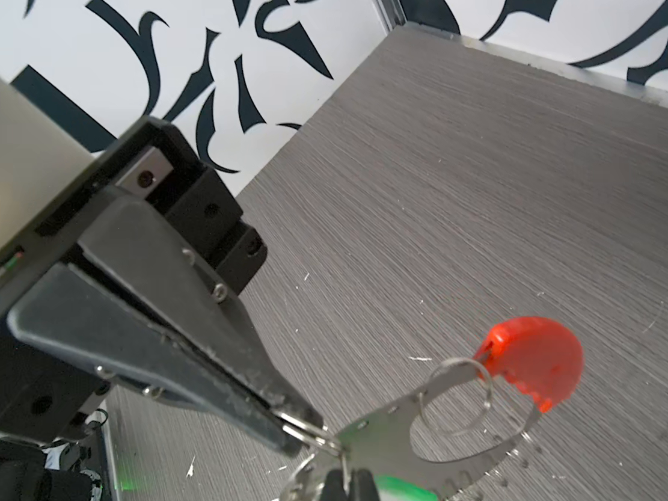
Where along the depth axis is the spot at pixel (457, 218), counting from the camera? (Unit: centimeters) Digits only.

44

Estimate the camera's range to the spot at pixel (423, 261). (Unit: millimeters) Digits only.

433

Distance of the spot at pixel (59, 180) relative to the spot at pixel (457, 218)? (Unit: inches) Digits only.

15

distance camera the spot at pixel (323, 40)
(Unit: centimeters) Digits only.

69

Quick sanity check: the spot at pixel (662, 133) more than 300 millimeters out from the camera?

yes

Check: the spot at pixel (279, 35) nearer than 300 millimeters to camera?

no

